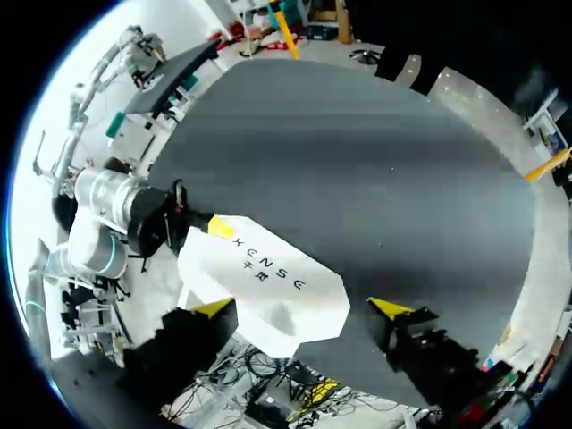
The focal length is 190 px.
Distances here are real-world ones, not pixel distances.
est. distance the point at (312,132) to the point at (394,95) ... 25.3 cm
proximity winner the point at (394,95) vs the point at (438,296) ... The point at (438,296)
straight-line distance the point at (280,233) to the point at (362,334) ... 25.0 cm
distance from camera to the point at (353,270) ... 31.6 cm
